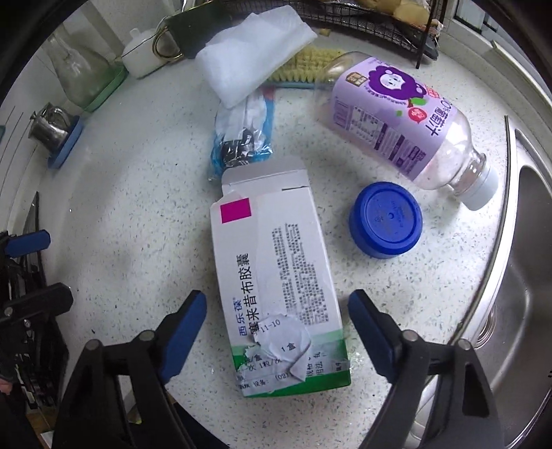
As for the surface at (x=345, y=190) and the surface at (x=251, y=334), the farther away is the surface at (x=345, y=190).
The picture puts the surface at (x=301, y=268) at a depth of 10 cm.
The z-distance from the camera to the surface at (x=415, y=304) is 10 cm.
